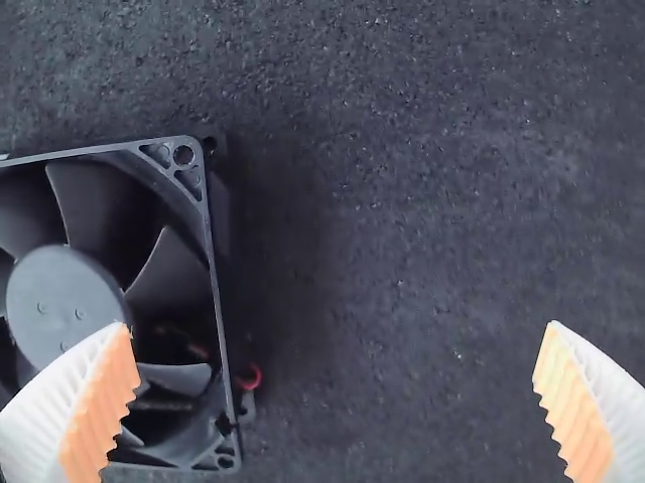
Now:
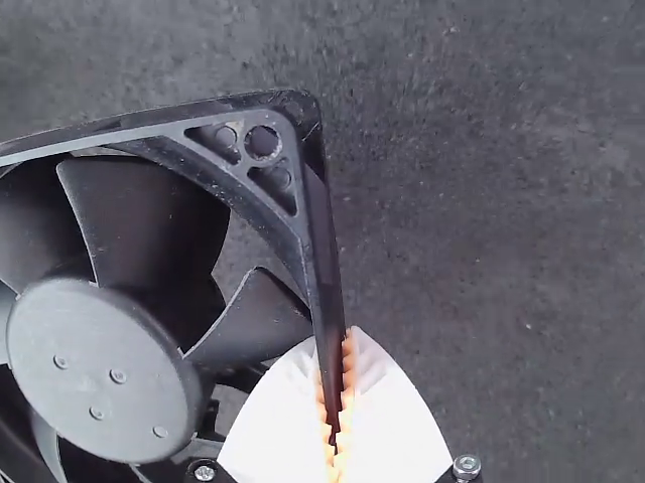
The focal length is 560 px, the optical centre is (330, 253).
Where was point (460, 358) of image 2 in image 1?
[378, 386]
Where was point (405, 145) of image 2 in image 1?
[316, 152]
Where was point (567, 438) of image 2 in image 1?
[501, 467]
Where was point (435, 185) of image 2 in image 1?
[351, 198]
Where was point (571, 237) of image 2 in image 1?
[509, 257]
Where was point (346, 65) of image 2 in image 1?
[251, 60]
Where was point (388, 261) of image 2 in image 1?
[296, 281]
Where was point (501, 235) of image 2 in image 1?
[426, 255]
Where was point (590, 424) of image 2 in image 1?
[526, 452]
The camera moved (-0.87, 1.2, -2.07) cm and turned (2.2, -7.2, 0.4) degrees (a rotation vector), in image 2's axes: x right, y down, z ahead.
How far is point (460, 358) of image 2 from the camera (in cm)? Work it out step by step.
In image 1: (378, 386)
Lens distortion: small
Corrected for the turn = (378, 386) rotated by (-2.2, 7.2, -0.4) degrees = (452, 411)
Parallax in y = 411 - 358 = 53 px
Pixels from centre = 411 - 253 = 158 px
Depth = (focal length * move down - pixels from centre * move ahead) / parallax = (560 * 1.2 - 158 * (-2.07)) / 53 = (672 - (-327.06)) / 53 = 999.06 / 53 = 18.9 cm
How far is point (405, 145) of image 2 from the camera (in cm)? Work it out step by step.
In image 1: (316, 152)
Lens distortion: small
Corrected for the turn = (316, 152) rotated by (-2.2, 7.2, -0.4) degrees = (386, 174)
Parallax in y = 174 - 145 = 29 px
Pixels from centre = 174 - 253 = -79 px
Depth = (focal length * move down - pixels from centre * move ahead) / parallax = (560 * 1.2 - (-79) * (-2.07)) / 29 = (672 - 163.53) / 29 = 508.47 / 29 = 17.5 cm
